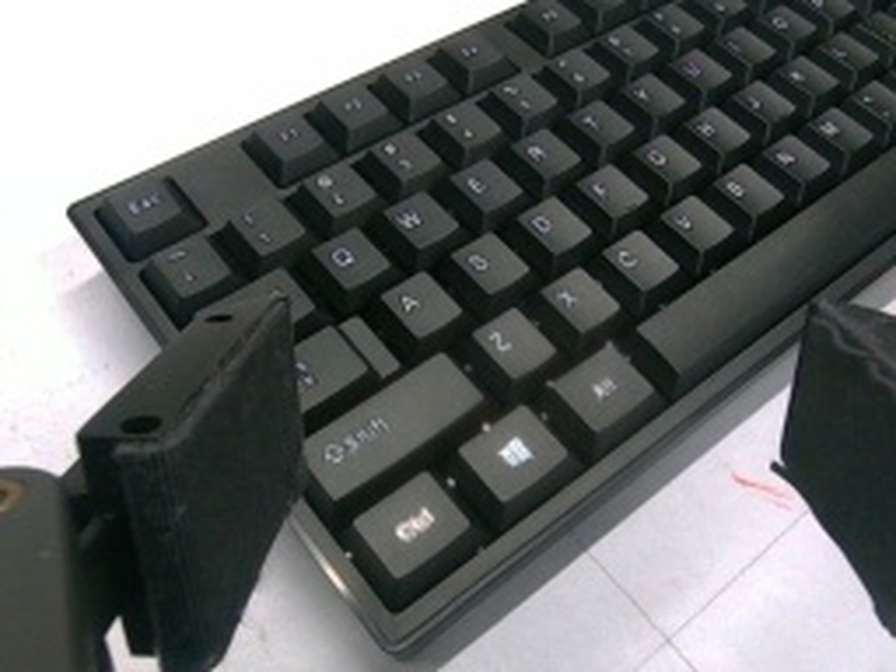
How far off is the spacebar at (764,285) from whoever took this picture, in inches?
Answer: It's 6.8 in away.
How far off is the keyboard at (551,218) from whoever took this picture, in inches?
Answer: It's 6.9 in away.
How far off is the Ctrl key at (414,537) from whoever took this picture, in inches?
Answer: It's 5.3 in away.
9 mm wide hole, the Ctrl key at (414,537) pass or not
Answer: No
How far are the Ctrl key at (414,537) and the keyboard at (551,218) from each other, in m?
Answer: Straight line: 0.083 m.
